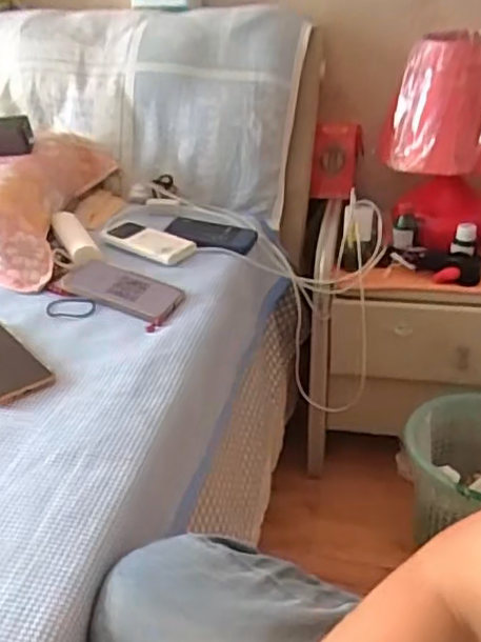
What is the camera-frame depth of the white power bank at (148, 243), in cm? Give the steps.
Edges: (106, 229), (188, 256)
Physical size parallel to the image plane ≈ 13.7 cm
Apparent size = √((188 - 106)² + (256 - 229)²) = 86 px
Focal length ≈ 660 px
Depth = focal length · physical size / apparent size = 660 · 13.7 / 86 = 105.1 cm
